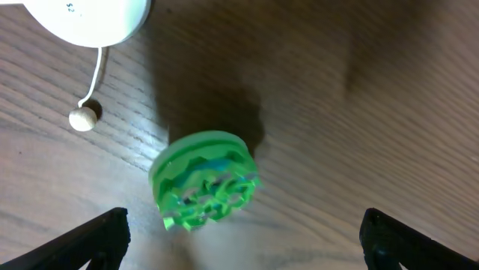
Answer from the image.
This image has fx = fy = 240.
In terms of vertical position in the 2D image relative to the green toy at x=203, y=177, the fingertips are further down.
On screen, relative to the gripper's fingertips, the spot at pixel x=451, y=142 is higher.
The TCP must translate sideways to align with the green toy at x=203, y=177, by 1.4 centimeters left.
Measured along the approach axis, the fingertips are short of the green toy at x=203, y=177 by 1.0 centimeters.
